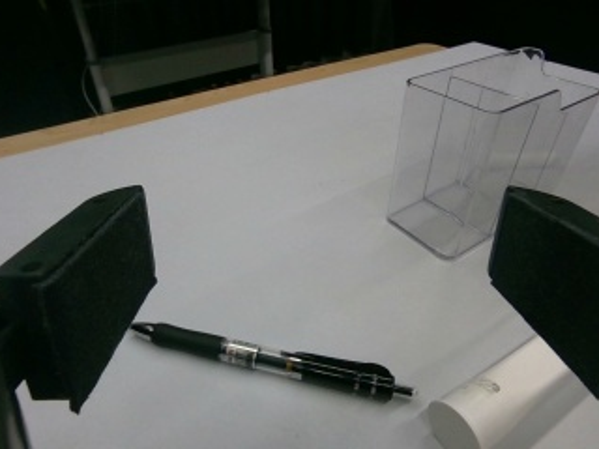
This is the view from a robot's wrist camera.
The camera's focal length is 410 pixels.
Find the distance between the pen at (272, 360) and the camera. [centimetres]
20.2 cm.
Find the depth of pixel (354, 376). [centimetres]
19.4 cm.
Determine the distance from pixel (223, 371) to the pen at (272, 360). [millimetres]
26 mm.
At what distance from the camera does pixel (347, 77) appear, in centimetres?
55.2 cm.
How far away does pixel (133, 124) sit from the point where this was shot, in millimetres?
483 mm.
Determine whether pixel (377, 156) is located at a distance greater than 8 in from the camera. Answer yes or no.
Yes.
